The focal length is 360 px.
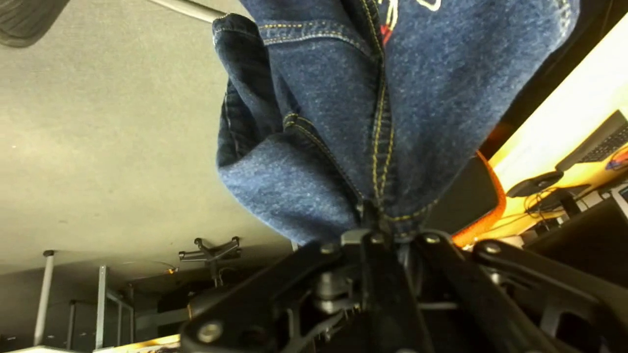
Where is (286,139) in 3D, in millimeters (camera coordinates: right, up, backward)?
(-13, 17, -168)

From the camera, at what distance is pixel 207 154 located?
2.33 meters

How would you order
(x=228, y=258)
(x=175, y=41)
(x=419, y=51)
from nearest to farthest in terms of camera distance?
(x=419, y=51) → (x=175, y=41) → (x=228, y=258)

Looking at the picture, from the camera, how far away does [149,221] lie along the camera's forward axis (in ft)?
9.67

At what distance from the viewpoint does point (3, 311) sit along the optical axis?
393.9 centimetres

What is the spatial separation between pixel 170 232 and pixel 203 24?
2179 millimetres

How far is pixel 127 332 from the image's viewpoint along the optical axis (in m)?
4.04

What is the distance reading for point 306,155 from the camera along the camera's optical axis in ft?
0.55

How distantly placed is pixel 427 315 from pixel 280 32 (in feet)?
0.43

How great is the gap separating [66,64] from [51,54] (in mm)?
65

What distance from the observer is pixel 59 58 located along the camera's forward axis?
153.9 centimetres

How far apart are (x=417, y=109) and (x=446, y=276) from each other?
0.07m

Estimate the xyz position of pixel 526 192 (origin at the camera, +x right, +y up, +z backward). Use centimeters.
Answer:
(97.7, -7.4, -166.8)

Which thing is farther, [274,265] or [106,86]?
[106,86]

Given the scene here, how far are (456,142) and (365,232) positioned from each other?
0.05 meters

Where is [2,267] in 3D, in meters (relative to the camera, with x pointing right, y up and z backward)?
(-2.693, -0.779, -3.096)

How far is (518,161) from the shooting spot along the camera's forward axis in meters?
1.42

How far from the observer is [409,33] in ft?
0.46

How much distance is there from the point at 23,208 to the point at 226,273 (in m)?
2.12

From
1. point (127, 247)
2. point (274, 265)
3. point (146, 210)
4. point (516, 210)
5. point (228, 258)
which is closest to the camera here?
point (274, 265)

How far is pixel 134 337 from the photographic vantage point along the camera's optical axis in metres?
4.10

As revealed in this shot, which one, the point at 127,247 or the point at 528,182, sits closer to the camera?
the point at 528,182

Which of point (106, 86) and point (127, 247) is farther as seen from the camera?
point (127, 247)
